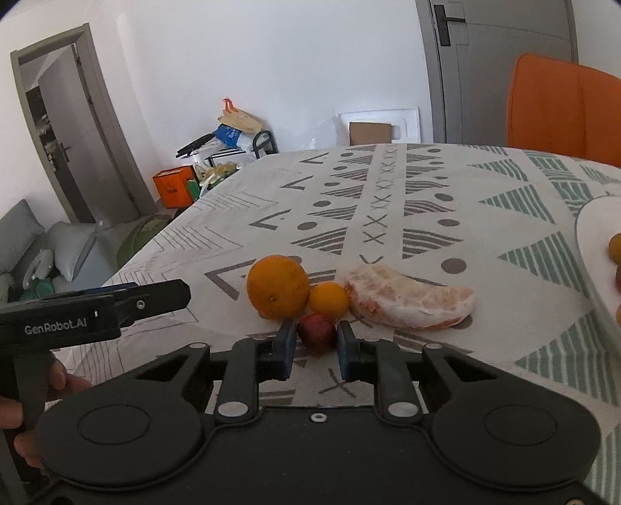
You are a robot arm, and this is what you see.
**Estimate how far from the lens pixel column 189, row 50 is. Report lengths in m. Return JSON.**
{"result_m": 1.482}

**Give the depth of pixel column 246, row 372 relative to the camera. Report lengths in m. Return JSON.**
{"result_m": 0.073}

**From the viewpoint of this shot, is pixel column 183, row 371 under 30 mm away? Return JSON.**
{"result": false}

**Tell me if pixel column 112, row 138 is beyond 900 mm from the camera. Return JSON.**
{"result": true}

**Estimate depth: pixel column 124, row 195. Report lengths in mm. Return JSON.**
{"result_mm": 2286}

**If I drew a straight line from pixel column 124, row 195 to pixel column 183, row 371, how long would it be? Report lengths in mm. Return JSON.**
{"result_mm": 2945}

